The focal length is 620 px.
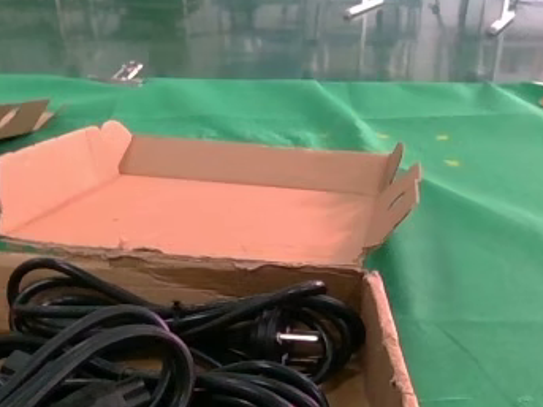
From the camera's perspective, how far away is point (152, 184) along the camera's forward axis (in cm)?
51.9

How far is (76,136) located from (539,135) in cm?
42.4

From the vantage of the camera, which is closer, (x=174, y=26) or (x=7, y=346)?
(x=7, y=346)

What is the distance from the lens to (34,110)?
1.885 ft

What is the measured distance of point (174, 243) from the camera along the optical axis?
424 mm

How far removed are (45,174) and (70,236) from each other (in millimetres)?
60

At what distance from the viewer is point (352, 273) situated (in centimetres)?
33.6

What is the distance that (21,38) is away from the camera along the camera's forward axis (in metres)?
3.43

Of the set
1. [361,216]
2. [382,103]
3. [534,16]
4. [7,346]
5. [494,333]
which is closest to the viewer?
[7,346]

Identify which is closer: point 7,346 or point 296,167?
point 7,346

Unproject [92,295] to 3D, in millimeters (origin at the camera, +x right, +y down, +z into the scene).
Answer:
(-102, 53, 352)

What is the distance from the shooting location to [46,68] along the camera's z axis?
3032 millimetres

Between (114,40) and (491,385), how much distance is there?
333.3 cm

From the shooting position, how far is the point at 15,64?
3096mm

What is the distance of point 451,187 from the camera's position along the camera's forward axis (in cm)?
51.0

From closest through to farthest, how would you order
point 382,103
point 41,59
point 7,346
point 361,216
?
point 7,346 < point 361,216 < point 382,103 < point 41,59

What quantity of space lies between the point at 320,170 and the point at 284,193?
0.126 ft

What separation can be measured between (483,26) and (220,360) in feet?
11.24

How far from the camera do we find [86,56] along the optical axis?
125.27 inches

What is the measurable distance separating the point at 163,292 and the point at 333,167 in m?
0.21

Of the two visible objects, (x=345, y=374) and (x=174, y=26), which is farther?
(x=174, y=26)

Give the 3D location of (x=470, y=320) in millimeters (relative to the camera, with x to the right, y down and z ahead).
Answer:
(120, 70, 366)

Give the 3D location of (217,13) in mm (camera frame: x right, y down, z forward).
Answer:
(-317, -1116, 3742)
